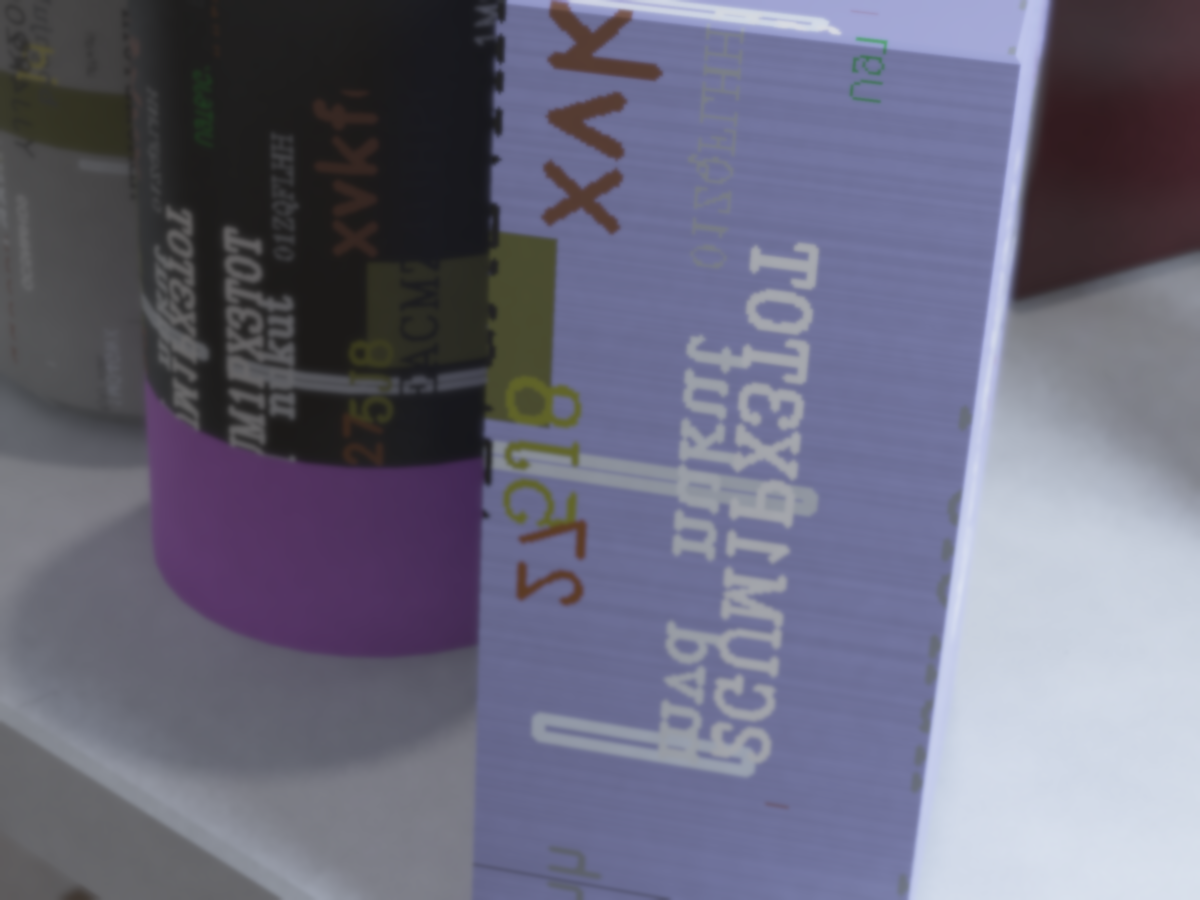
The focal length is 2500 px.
<question>Give the depth of the spot at (1155, 407) relative to the camera.
Options: 0.92 m | 0.56 m | 0.35 m | 1.49 m</question>
<answer>0.56 m</answer>
<question>If I drew a straight line from the spot at (297, 371) to the spot at (243, 251), how long would it be? A rough figure will do.</question>
<answer>0.02 m</answer>
<question>In this picture, how far from the camera is the spot at (311, 343)?
Options: 0.43 m | 0.19 m | 0.13 m | 0.29 m</question>
<answer>0.43 m</answer>
